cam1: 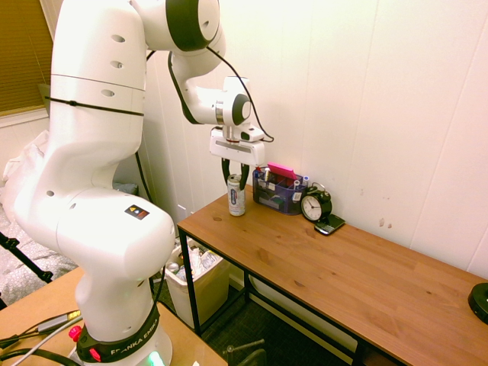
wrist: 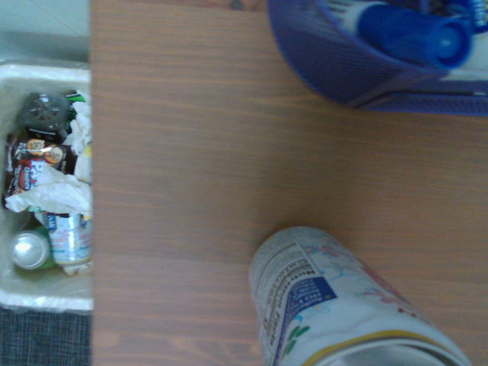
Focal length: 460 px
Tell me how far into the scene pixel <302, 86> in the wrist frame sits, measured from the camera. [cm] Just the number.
26.1

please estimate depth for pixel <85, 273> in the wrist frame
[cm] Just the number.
68.0

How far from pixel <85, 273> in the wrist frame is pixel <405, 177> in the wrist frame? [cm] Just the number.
54.5

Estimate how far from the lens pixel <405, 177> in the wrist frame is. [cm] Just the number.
26.5

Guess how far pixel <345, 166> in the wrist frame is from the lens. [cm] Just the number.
26.5

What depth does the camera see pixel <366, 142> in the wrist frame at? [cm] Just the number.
26.4

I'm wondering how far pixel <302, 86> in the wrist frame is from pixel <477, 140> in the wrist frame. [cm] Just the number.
10.4

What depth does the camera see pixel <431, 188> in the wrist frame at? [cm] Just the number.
26.5

